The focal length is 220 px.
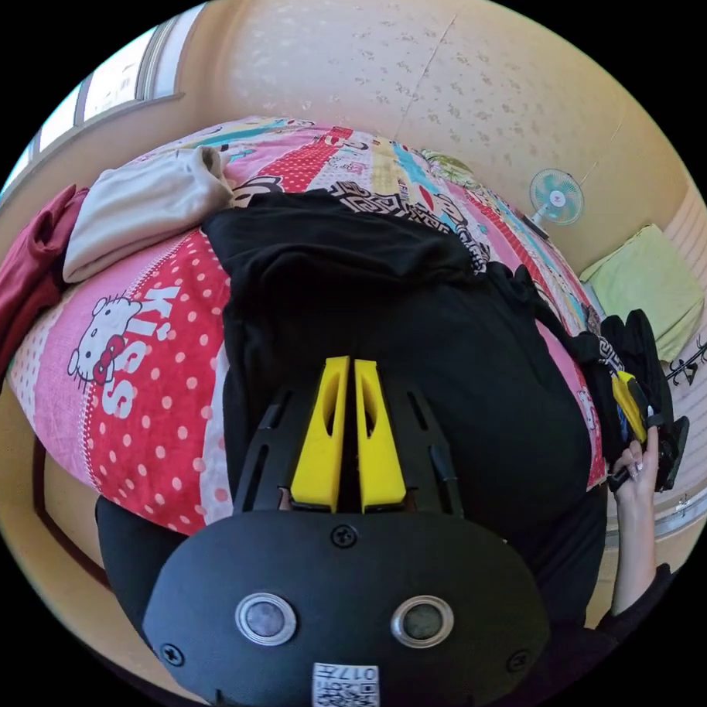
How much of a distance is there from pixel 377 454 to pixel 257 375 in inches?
3.90

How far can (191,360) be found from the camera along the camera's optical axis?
0.13m

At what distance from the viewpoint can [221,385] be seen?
131mm

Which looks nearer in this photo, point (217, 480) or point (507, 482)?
point (217, 480)

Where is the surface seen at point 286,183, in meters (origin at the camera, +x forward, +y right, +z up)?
(0.319, -0.120, 0.309)

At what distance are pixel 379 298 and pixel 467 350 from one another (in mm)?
112

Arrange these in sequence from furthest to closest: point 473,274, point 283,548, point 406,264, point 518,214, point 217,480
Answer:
point 518,214 > point 473,274 > point 406,264 > point 217,480 > point 283,548

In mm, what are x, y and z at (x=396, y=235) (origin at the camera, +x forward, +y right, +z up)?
(265, 57, 157)

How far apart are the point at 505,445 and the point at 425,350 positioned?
0.13 metres

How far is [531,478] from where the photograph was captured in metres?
0.17

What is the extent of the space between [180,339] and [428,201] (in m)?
0.63

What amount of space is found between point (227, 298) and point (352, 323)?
11.1 cm

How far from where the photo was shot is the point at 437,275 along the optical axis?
25.4 cm

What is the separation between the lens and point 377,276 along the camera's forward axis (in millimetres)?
204

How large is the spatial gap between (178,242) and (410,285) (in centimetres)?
28.6

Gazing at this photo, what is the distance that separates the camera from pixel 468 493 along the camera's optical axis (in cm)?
14.8

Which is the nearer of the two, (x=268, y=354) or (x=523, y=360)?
(x=268, y=354)

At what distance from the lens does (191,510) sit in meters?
0.09

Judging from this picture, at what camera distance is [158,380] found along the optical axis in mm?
116

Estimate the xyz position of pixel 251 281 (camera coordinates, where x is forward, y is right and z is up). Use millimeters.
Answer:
(146, -74, 53)

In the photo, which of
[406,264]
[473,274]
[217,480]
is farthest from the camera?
[473,274]

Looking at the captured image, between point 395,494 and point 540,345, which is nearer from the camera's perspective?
point 395,494

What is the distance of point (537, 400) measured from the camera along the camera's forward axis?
22.5 centimetres
